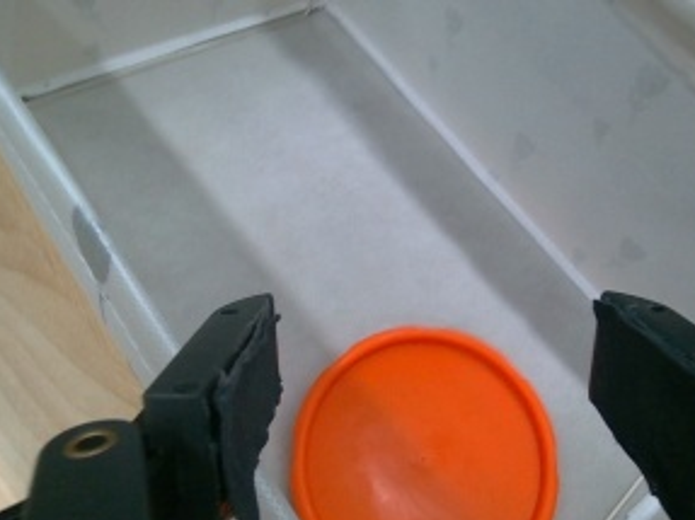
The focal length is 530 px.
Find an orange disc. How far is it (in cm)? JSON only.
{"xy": [424, 455], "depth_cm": 30.2}
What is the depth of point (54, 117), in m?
0.36
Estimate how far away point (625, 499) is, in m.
0.32
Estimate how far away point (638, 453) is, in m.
0.09
